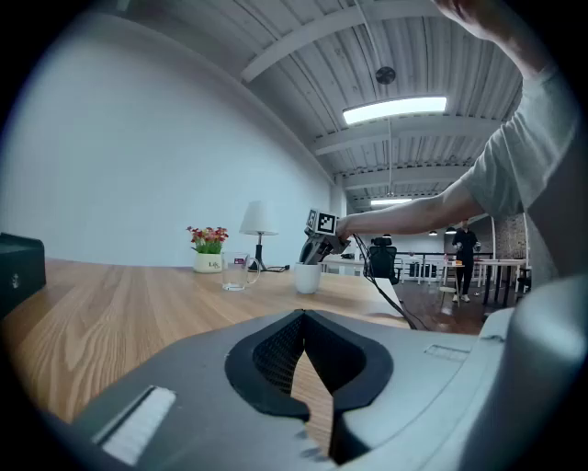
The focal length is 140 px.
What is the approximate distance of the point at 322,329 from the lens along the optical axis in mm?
75

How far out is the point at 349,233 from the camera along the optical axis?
42.4 cm

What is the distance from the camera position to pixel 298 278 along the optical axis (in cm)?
37.7

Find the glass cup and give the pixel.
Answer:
(236, 273)

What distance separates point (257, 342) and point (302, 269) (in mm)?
322

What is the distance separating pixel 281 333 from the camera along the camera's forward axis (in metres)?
0.07

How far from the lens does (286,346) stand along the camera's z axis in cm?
7.4

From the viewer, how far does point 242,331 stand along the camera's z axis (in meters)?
0.07

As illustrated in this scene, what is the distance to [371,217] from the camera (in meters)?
0.38

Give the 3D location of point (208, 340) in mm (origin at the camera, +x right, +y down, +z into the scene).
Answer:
(-45, 54, 55)

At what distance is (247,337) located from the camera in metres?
0.06

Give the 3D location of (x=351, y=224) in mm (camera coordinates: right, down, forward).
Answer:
(173, -40, 410)

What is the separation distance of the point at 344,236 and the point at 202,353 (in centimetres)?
43.7

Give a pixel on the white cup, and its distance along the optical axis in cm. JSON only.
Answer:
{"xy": [308, 277], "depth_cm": 36.9}
